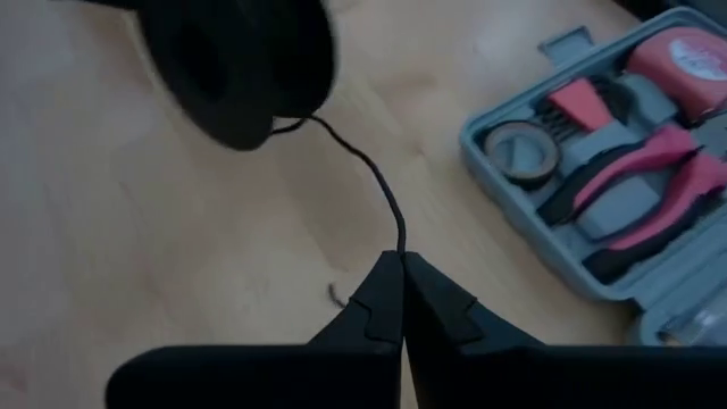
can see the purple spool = Nope.
spool pixel = x=244, y=68
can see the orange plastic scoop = Nope.
depth at the point at x=554, y=120 (m) = 0.228
